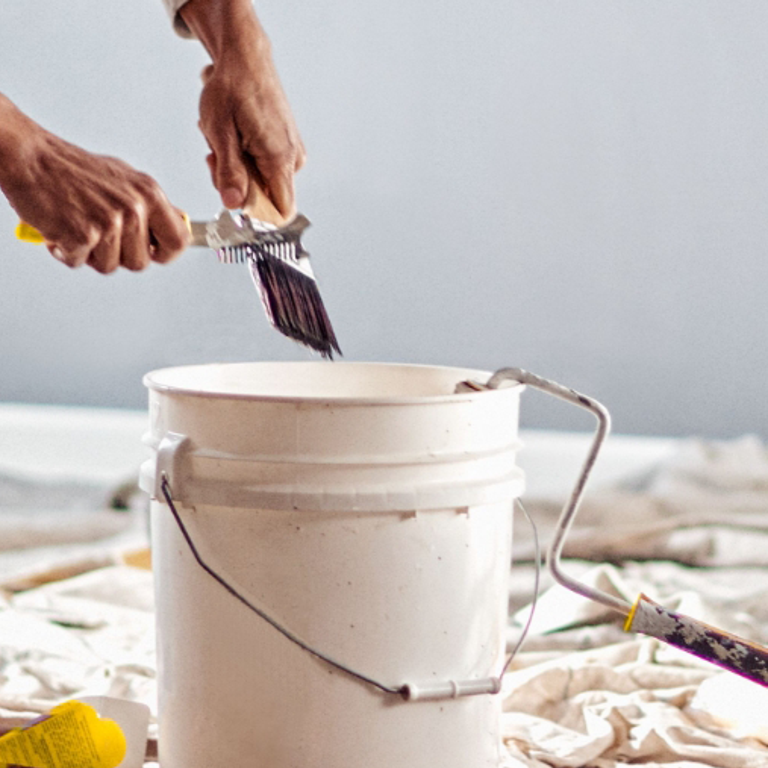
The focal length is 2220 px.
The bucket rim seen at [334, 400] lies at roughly 61.8 in from the camera.
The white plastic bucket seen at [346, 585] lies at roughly 62.8 in from the camera.
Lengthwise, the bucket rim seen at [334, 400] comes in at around 11.1 in.
